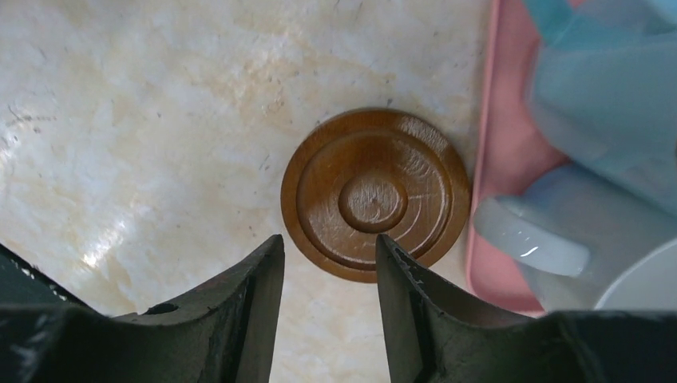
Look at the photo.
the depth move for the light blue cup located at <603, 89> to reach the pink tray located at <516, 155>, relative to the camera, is farther
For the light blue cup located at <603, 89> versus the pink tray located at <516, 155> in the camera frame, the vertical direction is up.
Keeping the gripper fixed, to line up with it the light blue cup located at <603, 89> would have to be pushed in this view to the left.
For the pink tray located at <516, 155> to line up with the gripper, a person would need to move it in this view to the left.
